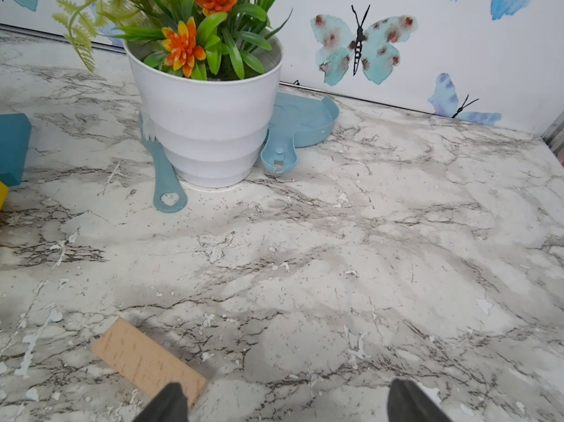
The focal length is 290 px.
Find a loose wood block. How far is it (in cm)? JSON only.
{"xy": [149, 360], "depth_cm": 19.0}
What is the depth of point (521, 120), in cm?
50.3
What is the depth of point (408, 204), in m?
0.338
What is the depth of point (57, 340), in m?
0.203
